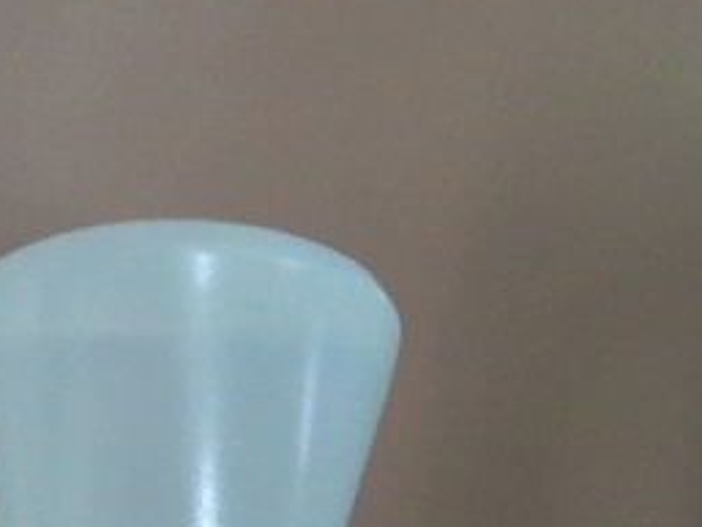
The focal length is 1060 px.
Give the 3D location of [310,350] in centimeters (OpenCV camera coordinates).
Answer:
(-0.6, 1.2, 14.1)

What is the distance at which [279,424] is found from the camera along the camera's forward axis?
136 millimetres

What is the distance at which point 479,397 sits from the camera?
52.1 cm

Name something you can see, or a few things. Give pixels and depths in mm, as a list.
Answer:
- sauce (176,517): 129 mm

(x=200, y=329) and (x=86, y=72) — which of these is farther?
(x=86, y=72)

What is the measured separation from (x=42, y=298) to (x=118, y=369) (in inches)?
0.58

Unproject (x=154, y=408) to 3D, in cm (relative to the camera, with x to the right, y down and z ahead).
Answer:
(-2.5, 1.8, 13.1)

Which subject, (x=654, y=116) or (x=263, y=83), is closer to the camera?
(x=263, y=83)

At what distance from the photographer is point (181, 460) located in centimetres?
13.0

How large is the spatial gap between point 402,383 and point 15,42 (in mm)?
233

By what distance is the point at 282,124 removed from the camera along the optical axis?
0.43m

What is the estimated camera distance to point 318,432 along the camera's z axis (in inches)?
5.52

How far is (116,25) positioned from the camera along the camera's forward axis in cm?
38.7

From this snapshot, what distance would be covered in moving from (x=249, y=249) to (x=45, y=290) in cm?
2.8

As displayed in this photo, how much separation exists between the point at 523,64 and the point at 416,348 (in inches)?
5.50

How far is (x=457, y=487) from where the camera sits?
1.718ft

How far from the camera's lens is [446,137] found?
0.48m

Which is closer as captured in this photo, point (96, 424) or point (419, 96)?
point (96, 424)
